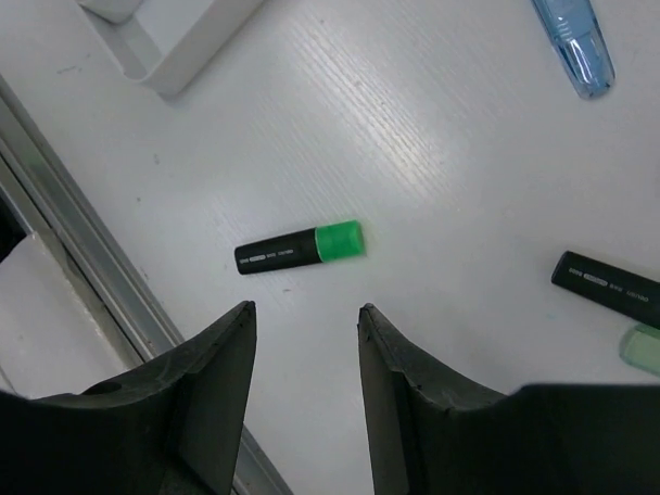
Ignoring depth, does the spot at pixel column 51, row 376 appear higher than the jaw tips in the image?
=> nope
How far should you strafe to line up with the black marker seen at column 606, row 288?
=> 18.6 cm to the right
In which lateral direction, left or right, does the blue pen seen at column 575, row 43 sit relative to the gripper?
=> right
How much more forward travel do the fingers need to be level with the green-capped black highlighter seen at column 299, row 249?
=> approximately 13.2 cm
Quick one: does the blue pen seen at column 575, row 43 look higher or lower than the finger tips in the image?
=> higher
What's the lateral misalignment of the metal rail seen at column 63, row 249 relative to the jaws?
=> 25.0 cm to the left
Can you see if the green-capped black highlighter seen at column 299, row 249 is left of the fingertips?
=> yep
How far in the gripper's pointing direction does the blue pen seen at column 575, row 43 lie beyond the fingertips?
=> approximately 19.1 cm
